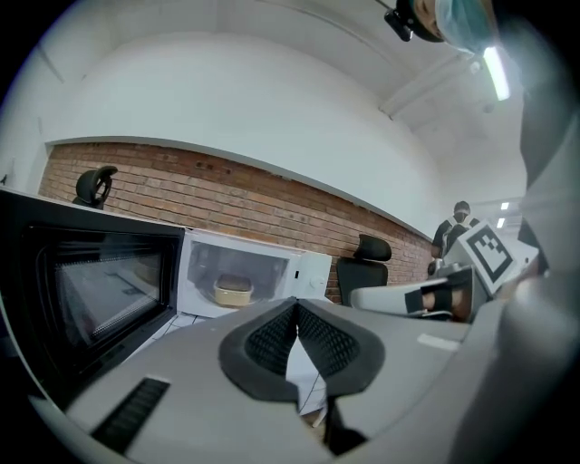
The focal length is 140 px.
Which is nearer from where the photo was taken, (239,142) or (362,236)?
(239,142)

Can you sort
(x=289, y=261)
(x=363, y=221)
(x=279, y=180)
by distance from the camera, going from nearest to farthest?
(x=289, y=261) < (x=279, y=180) < (x=363, y=221)

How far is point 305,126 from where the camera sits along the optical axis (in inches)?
31.14

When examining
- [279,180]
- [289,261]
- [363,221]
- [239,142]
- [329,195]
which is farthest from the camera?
[363,221]

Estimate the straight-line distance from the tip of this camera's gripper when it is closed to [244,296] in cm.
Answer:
32.1

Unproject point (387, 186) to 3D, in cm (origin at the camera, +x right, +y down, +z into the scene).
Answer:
(84.9, -40.3, 103.5)

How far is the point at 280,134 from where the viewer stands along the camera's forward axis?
729 millimetres

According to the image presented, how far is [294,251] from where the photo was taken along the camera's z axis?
0.399 metres

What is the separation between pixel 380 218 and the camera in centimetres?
115.5

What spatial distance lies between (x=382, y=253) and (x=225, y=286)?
1.013 metres

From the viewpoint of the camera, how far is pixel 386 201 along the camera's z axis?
1.020m

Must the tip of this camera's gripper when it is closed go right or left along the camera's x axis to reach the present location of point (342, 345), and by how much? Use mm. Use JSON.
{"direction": "right", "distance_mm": 18}

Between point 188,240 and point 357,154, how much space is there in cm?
118.4

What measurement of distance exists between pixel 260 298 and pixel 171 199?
760 mm

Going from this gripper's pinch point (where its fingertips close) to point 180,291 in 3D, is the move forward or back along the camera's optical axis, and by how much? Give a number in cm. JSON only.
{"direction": "forward", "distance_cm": 17.8}

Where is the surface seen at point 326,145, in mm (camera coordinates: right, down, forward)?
(243, -594, 836)

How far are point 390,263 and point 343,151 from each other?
1.147m

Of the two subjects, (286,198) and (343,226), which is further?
(343,226)

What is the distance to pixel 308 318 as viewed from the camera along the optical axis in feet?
0.291

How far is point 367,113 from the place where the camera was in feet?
3.437

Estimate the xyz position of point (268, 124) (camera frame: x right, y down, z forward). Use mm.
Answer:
(-139, -656, 706)

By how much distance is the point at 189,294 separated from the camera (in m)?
0.332

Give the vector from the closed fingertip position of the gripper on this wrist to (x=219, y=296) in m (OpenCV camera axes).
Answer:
(-0.210, 0.131, 0.230)

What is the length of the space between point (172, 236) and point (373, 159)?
1.382 m

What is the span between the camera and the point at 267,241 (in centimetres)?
81.8

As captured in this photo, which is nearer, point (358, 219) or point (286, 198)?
point (286, 198)

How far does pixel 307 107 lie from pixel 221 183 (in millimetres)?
838
